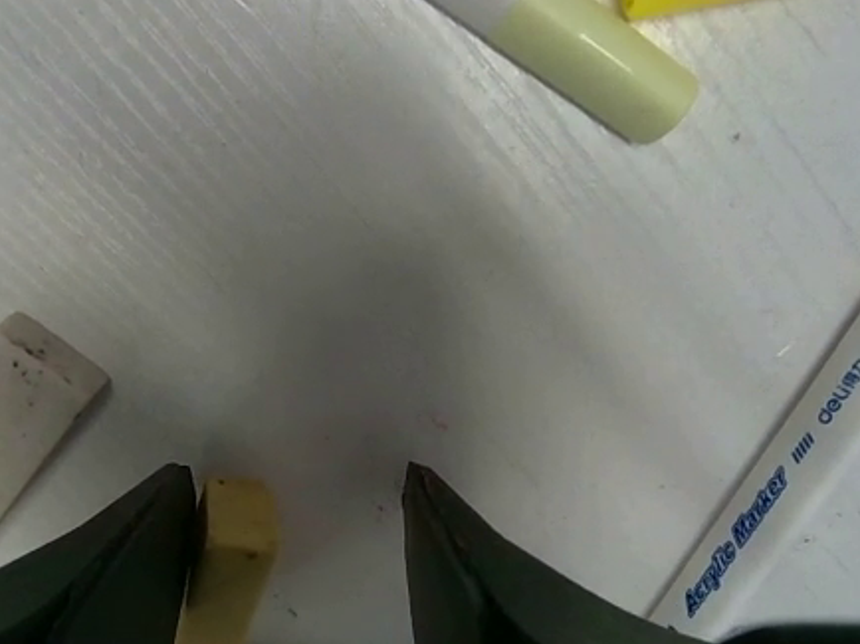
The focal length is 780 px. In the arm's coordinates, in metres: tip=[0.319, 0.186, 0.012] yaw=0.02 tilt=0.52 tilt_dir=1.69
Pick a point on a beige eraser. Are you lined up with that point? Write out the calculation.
Beige eraser: at (238, 508)
Going straight down, the gripper lands at: (296, 482)
Offset right in the picture ≈ -0.010 m
Offset up in the picture ≈ 0.000 m
Picture right, in the arm's axes = (cos(yaw), sin(yaw)) = (cos(0.02), sin(0.02)) = (1.000, 0.020)
Picture up, in the arm's axes = (-sin(yaw), cos(yaw)) = (-0.020, 1.000)
Move = offset right × picture right + offset up × picture up = -0.010 × (1.000, 0.020) + 0.000 × (-0.020, 1.000) = (-0.010, 0.000) m
New position = tip + move = (0.319, 0.186) + (-0.010, 0.000) = (0.309, 0.186) m
Distance to move = √((-0.010)² + 0.000²) = 0.010 m
Lined up (within 0.02 m)? 0.010 < 0.02, so yes
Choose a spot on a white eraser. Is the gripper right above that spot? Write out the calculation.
White eraser: at (26, 385)
Going straight down, the gripper lands at: (296, 482)
Offset right in the picture ≈ -0.048 m
Offset up in the picture ≈ 0.021 m
Picture right, in the arm's axes = (cos(yaw), sin(yaw)) = (cos(0.02), sin(0.02)) = (1.000, 0.020)
Picture up, in the arm's axes = (-sin(yaw), cos(yaw)) = (-0.020, 1.000)
Move = offset right × picture right + offset up × picture up = -0.048 × (1.000, 0.020) + 0.021 × (-0.020, 1.000) = (-0.048, 0.020) m
New position = tip + move = (0.319, 0.186) + (-0.048, 0.020) = (0.271, 0.206) m
Distance to move = √((-0.048)² + 0.020²) = 0.052 m
Lined up (within 0.02 m)? 0.052 ≥ 0.02, so no
